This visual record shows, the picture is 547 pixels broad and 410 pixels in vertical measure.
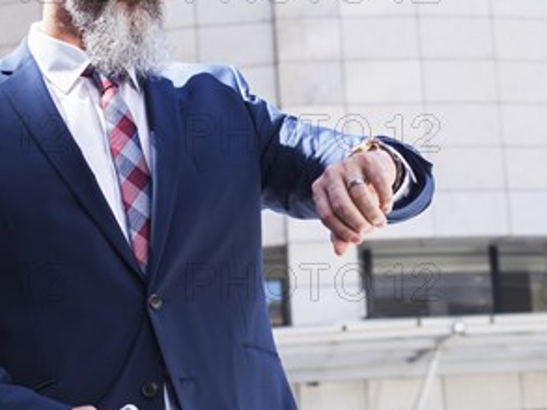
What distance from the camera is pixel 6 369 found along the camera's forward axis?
87.0 inches

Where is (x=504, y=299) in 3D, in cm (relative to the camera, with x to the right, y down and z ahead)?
(468, 191, 2896)

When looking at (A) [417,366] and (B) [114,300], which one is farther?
(A) [417,366]

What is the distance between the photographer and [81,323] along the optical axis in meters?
2.19

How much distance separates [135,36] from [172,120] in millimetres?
150

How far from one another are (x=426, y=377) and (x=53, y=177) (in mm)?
22942

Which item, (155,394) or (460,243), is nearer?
(155,394)

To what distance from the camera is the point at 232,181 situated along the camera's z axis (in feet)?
7.79

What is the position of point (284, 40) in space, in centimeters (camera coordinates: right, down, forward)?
(22, -318, 2771)

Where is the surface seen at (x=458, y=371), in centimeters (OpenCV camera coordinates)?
(357, 323, 2773)

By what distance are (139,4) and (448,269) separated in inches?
1054

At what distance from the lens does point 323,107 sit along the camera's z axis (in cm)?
2768

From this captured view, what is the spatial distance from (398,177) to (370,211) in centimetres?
15

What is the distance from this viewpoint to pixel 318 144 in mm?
2358

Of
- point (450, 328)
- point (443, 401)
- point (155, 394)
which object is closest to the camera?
point (155, 394)

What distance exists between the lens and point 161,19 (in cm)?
244

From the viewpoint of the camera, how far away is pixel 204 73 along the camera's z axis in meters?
2.57

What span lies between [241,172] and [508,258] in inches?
1083

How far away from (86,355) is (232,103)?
56cm

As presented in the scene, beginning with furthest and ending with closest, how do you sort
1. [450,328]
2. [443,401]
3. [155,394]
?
[443,401]
[450,328]
[155,394]

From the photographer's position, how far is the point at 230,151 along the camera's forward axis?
94.8 inches

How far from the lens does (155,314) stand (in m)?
2.19

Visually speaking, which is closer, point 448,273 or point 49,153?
point 49,153
